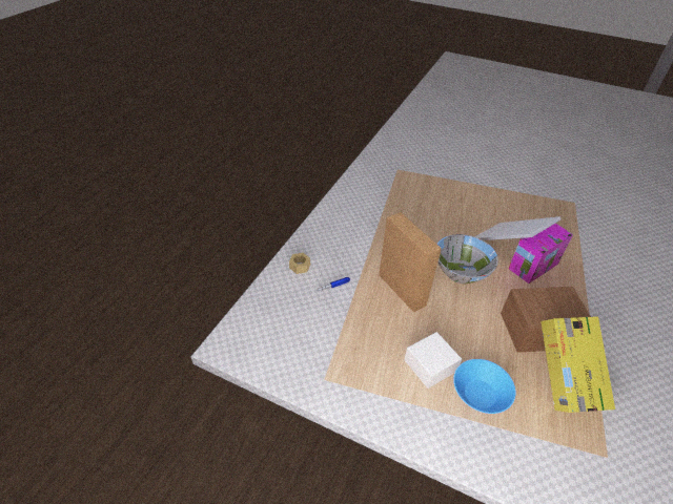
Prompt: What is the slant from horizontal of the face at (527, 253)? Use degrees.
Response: about 90°

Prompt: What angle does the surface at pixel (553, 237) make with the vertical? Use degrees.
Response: about 89°

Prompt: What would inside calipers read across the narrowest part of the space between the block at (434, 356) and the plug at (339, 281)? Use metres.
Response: about 0.201m

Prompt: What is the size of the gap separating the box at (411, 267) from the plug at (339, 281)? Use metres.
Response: about 0.062m

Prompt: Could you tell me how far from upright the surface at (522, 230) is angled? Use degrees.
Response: about 50°

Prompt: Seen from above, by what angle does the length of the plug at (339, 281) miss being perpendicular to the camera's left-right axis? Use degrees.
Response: about 62°

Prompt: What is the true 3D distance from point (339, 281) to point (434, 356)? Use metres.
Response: about 0.248m

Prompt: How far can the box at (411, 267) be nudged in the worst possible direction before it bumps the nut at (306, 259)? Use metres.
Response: about 0.143m

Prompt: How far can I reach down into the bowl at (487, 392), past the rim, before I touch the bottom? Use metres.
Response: about 0.027m

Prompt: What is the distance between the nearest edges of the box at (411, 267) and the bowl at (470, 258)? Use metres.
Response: about 0.059m

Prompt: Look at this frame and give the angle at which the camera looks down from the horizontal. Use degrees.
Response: about 44°

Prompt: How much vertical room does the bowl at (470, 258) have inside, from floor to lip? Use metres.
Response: about 0.046m

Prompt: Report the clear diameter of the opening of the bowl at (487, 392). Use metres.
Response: about 0.093m

